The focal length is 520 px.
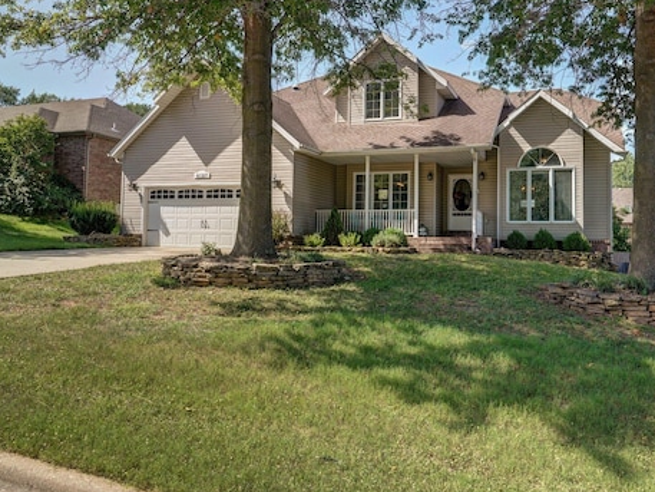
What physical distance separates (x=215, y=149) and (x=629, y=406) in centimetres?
1510

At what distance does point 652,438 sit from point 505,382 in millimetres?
1216

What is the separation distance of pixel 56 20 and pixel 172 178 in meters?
8.48

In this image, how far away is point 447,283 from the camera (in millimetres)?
8867

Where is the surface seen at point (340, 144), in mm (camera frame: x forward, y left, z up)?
(16424, -436, 3252)

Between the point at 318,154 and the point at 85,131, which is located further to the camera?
the point at 85,131

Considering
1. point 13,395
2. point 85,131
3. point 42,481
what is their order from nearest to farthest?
point 42,481 < point 13,395 < point 85,131

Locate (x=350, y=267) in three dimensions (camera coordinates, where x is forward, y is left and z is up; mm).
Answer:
(10036, -462, -411)

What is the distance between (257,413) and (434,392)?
1466 millimetres

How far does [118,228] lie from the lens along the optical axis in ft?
63.8

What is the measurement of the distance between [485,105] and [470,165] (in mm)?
2017

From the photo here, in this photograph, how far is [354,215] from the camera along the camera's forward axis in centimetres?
1645

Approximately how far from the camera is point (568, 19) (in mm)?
8500

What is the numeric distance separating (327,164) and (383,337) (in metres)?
12.6

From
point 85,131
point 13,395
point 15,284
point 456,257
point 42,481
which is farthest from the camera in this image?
point 85,131

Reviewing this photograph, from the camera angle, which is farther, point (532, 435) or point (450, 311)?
point (450, 311)

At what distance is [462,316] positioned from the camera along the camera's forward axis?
22.3 feet

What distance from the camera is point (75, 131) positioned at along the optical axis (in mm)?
25224

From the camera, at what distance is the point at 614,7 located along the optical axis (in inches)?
301

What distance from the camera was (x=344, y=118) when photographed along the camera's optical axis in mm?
17603

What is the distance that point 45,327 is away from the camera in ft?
20.2

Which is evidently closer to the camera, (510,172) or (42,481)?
(42,481)

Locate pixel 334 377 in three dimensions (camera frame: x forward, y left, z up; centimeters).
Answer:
(462, -7, -116)
